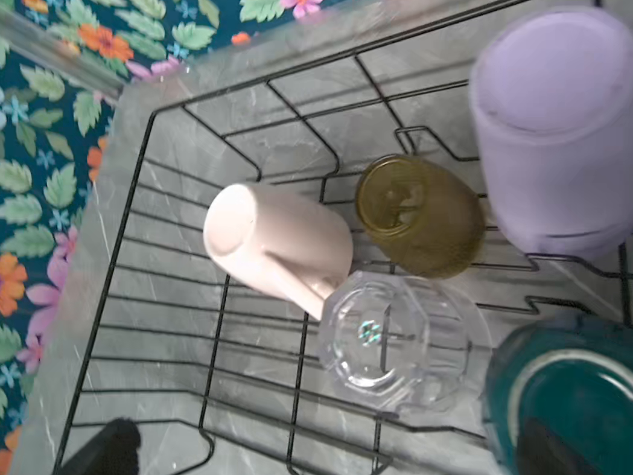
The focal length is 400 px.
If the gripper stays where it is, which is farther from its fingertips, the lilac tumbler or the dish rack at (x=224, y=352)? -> dish rack
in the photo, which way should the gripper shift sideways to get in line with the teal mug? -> right
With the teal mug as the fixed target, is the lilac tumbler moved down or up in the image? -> down
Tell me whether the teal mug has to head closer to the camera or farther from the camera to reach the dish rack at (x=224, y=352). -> farther
